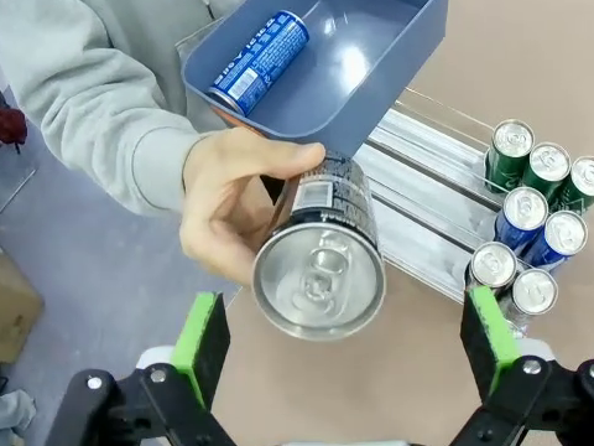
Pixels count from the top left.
Measure the width of the blue can at x=267, y=53 from the image. Use mm.
Answer:
50
How much is the distance from the blue can at x=267, y=53 to the blue bin at x=375, y=22 (mm)?
Answer:
147
